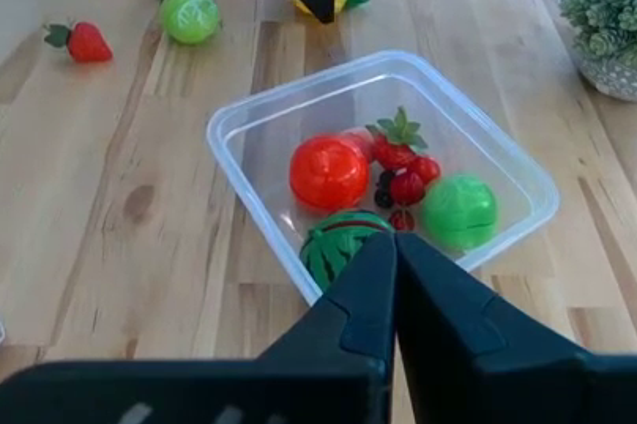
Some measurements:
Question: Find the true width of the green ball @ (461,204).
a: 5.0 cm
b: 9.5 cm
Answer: a

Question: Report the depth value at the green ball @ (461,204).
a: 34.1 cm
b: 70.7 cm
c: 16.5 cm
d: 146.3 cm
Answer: a

